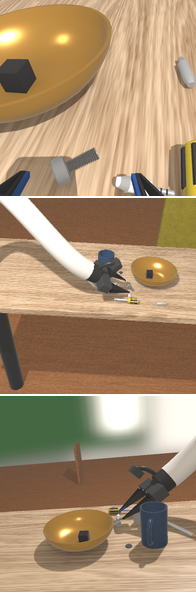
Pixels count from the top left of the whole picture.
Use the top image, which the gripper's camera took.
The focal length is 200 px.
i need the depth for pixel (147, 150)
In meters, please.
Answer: ~0.156 m.
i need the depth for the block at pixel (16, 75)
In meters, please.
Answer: ~0.202 m.
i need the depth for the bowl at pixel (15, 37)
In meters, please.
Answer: ~0.278 m.
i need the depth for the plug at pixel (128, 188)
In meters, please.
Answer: ~0.129 m.
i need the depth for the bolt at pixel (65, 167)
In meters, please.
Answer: ~0.134 m.
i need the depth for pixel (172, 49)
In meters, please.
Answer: ~0.252 m.
